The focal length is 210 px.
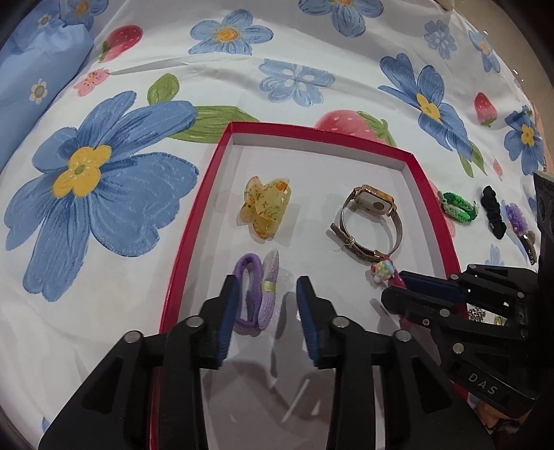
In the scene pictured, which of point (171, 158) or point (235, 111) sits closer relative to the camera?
point (171, 158)

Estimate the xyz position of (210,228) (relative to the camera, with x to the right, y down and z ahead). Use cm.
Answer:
(-4.2, 0.0, 15.3)

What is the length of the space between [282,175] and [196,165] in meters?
0.08

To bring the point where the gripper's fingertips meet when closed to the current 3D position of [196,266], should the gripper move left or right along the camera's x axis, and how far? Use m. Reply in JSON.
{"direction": "left", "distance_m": 0.047}

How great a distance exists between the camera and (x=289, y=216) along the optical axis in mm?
171

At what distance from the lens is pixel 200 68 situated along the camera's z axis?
0.792ft

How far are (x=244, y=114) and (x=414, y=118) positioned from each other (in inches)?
11.42

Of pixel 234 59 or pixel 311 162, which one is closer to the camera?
pixel 311 162

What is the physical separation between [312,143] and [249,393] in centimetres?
22.4

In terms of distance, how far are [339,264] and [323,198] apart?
0.06 m

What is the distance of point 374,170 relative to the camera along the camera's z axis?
0.21 m

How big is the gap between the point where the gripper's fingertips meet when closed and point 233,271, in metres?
0.02

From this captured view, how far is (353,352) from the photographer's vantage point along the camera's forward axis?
0.198ft

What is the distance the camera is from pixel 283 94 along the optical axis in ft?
0.84

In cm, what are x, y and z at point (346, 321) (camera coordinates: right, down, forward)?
(3.3, 3.8, 7.8)

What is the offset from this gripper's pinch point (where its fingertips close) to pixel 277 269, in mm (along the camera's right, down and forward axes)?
(7, -8, 3)

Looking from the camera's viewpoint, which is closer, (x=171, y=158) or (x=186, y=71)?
(x=171, y=158)

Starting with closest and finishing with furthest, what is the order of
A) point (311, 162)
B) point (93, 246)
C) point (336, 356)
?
point (336, 356), point (93, 246), point (311, 162)

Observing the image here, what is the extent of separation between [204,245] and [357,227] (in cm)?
12.4

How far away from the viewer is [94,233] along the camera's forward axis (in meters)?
0.13

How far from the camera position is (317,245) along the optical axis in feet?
0.52

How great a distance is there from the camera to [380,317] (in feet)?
0.42

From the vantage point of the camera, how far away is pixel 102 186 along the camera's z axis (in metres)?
0.16

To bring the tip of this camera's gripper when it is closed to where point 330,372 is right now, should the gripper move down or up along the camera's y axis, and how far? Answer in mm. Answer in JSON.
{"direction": "down", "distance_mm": 58}

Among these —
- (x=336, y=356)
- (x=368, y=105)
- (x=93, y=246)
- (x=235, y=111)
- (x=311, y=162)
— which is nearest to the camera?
(x=336, y=356)

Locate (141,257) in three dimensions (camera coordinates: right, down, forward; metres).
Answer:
(-0.091, 0.021, 0.134)

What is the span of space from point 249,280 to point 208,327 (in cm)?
5.8
